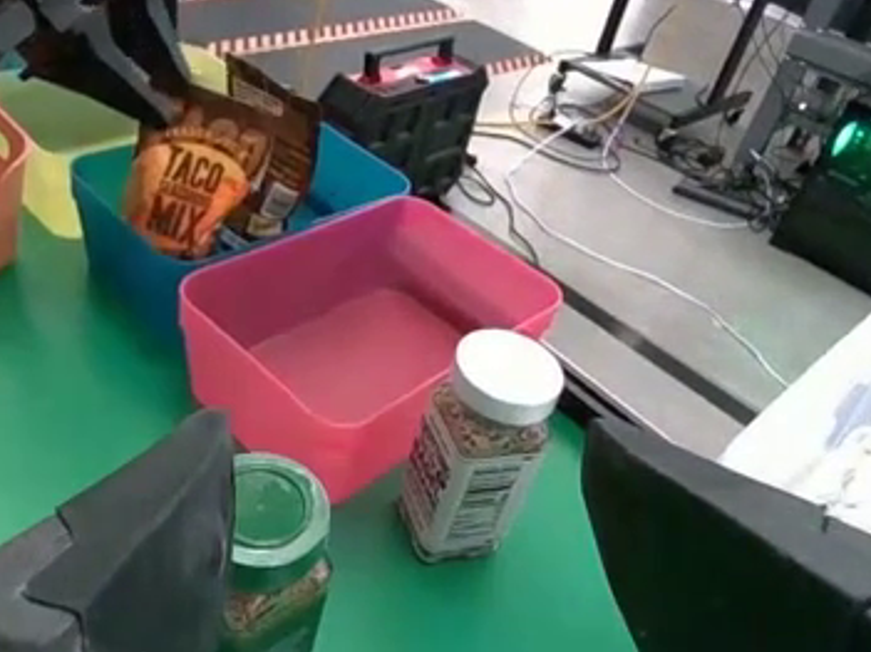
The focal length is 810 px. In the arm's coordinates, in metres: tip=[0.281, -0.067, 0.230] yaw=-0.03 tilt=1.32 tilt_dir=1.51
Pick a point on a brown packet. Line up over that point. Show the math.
Brown packet: at (194, 159)
Spot straight below the gripper: below the image
Gap right in the image ≈ -0.079 m
Gap up in the image ≈ 0.346 m
Image right, in the arm's axes = (cos(yaw), sin(yaw)) = (cos(-0.03), sin(-0.03)) = (1.000, -0.030)
Image up, in the arm's axes = (-sin(yaw), cos(yaw)) = (0.030, 1.000)
Move = gap right * image right + gap up * image up = -0.079 * (1.000, -0.030) + 0.346 * (0.030, 1.000) = (-0.069, 0.348) m
New position = tip + move = (0.281, -0.067) + (-0.069, 0.348) = (0.212, 0.281) m
Distance to move = sqrt((-0.069)^2 + 0.348^2) = 0.355 m
Lined up already (within 0.02 m)? 0.355 >= 0.02, so no
